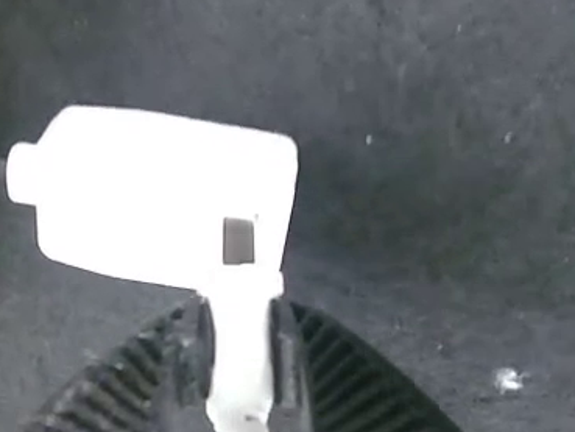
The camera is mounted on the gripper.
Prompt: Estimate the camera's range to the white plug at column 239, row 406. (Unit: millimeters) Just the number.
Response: 119

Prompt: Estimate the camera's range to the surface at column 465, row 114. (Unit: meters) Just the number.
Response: 0.13

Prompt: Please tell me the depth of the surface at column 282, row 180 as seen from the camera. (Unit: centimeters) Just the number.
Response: 13

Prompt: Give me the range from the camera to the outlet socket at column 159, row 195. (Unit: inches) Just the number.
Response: 5

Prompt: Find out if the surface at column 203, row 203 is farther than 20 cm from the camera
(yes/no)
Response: No.

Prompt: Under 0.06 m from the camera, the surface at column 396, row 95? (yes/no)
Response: No.

